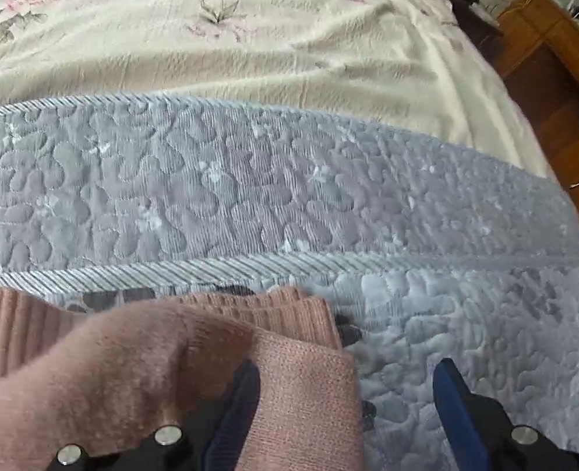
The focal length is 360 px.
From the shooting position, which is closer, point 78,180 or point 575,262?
point 78,180

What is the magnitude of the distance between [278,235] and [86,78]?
23.5 centimetres

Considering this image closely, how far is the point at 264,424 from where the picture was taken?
6.96 inches

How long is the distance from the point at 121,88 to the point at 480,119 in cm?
47.6

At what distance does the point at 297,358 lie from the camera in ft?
0.652

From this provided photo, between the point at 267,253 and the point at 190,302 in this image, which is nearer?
the point at 190,302

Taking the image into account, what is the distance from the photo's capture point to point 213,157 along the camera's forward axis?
10.55 inches

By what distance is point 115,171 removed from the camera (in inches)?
9.79

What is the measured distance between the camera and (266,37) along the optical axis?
1.256 feet

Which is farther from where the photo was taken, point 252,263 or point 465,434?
point 252,263

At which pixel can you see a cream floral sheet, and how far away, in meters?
(169,25), 0.351 meters

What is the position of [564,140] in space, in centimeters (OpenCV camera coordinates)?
(129.0, -51.4, 131.4)

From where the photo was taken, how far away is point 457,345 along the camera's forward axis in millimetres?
235

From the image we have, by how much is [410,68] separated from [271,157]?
29.8cm

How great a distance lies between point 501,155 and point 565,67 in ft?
4.731

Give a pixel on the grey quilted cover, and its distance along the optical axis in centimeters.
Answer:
[228, 200], 25.6 centimeters

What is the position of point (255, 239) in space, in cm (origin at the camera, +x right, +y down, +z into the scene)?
(-2.3, 0.2, 24.5)

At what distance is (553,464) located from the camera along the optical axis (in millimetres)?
48

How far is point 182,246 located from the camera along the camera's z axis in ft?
0.762

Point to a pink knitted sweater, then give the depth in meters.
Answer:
(158, 393), 0.152 meters
